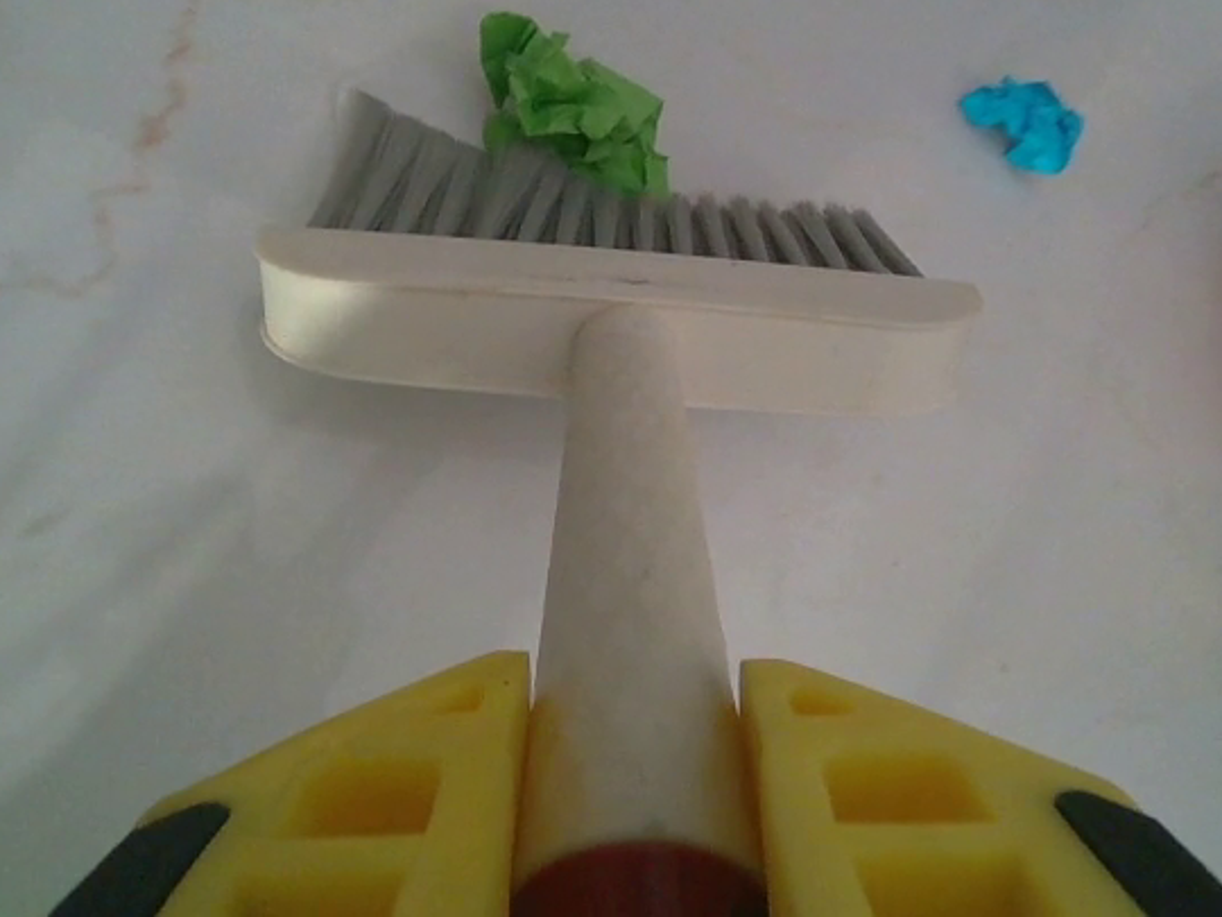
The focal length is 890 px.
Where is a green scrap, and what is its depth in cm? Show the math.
Location: (569, 98)
Edge pixels: (483, 74), (657, 131)
Size in the image = √((657 - 483)² + (131 - 74)²) = 183 px
Real size ≈ 5.1 cm
Depth = focal length × real size / size in the image = 890 × 5.1 / 183 = 24.8 cm
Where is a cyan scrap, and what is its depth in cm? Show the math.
Location: (1021, 123)
Edge pixels: (990, 84), (1069, 162)
Size in the image = √((1069 - 990)² + (162 - 84)²) = 111 px
Real size ≈ 4.3 cm
Depth = focal length × real size / size in the image = 890 × 4.3 / 111 = 34.5 cm
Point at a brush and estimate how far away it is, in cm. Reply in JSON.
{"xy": [616, 311], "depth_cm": 17.4}
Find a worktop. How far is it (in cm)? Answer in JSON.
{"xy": [130, 578], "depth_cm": 20.1}
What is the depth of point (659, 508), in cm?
11.4
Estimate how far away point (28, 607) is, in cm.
19.2
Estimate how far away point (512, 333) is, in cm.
17.7
